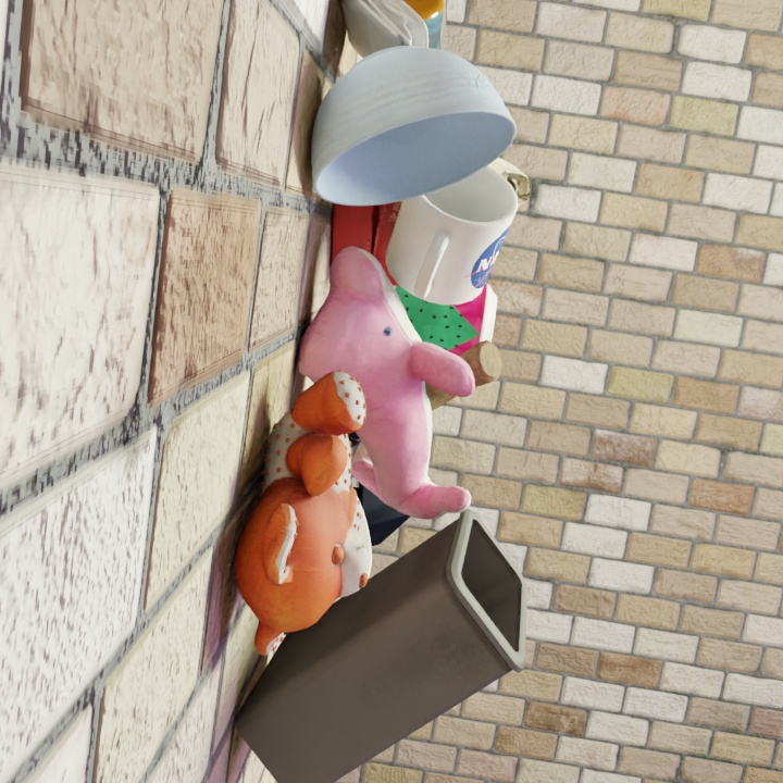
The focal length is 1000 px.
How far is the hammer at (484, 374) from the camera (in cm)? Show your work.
Edges: (356, 459), (499, 351)
Real size across the view ~ 17.5 cm
Apparent size = sqrt((499 - 356)**2 + (459 - 351)**2) = 179 px
Distance = focal length * real size / apparent size = 1000 * 17.5 / 179 = 97.8 cm
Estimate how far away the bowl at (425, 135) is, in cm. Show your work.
Edges: (313, 127), (516, 127)
Real size across the view ~ 14.7 cm
Apparent size = 516 - 313 = 203 px
Distance = focal length * real size / apparent size = 1000 * 14.7 / 203 = 72.4 cm
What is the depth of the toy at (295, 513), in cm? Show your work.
Edges: (343, 372), (261, 655)
Real size across the view ~ 20.6 cm
Apparent size = sqrt((343 - 261)**2 + (655 - 372)**2) = 295 px
Distance = focal length * real size / apparent size = 1000 * 20.6 / 295 = 69.8 cm
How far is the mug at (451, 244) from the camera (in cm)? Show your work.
Edges: (488, 166), (430, 302)
Real size across the view ~ 12.4 cm
Apparent size = sqrt((488 - 430)**2 + (302 - 166)**2) = 148 px
Distance = focal length * real size / apparent size = 1000 * 12.4 / 148 = 83.8 cm
